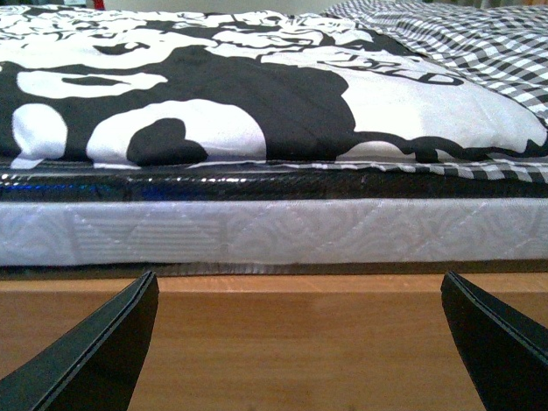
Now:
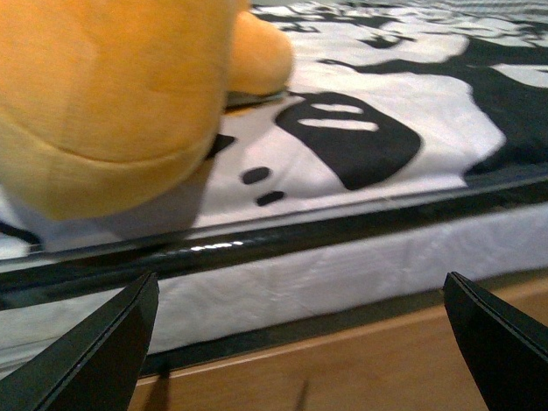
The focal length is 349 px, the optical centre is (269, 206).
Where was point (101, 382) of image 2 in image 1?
on the gripper
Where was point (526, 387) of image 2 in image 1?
on the gripper
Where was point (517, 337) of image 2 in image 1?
on the gripper
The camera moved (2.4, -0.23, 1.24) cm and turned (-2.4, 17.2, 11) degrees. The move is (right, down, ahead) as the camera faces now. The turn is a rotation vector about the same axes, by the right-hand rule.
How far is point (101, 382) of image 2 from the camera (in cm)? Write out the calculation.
In image 1: it moves with the camera, so can't triangulate
Estimated depth ≈ 7.4 cm
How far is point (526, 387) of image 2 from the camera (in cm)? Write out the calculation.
In image 1: it moves with the camera, so can't triangulate
Estimated depth ≈ 7.3 cm
